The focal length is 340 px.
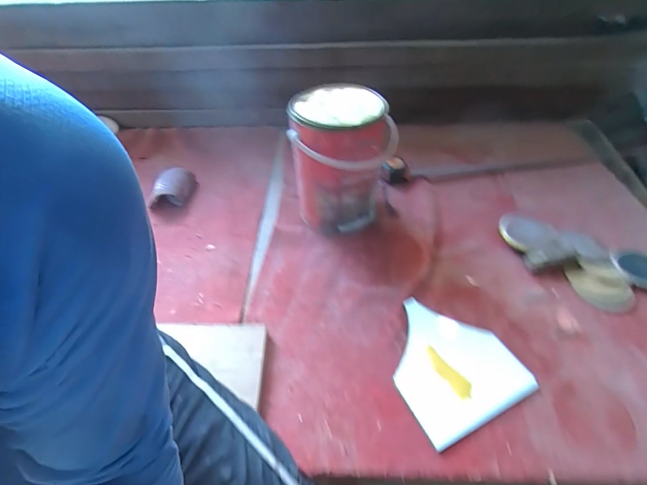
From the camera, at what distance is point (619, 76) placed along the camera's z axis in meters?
1.048

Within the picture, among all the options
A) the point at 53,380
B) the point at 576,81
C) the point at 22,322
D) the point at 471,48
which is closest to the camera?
the point at 22,322

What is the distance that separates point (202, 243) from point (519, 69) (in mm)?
982

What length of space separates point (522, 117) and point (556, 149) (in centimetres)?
23.3

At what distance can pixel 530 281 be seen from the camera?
0.628 metres

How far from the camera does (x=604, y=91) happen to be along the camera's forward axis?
1087mm

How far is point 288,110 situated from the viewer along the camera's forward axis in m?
0.573

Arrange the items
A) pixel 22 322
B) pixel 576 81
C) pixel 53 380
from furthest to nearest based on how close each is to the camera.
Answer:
pixel 576 81 > pixel 53 380 > pixel 22 322

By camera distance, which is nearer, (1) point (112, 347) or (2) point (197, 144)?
(1) point (112, 347)

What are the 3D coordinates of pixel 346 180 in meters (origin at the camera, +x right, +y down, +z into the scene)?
(0.044, -0.116, 0.623)

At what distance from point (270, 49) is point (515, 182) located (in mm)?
731

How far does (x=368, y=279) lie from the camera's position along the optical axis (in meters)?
0.634

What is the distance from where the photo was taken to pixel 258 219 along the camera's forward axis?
739 mm

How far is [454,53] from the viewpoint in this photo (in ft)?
3.044

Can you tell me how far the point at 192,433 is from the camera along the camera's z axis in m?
0.354

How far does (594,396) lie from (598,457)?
84mm

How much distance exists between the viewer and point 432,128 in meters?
1.003

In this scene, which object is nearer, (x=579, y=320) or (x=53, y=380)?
(x=53, y=380)

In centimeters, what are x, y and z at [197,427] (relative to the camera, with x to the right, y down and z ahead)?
(-13.5, 19.8, 36.0)

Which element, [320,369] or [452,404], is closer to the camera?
[452,404]

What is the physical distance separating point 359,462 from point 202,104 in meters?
1.047

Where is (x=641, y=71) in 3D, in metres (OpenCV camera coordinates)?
(1.205, -0.647, 1.271)

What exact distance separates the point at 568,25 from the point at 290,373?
1.222 metres
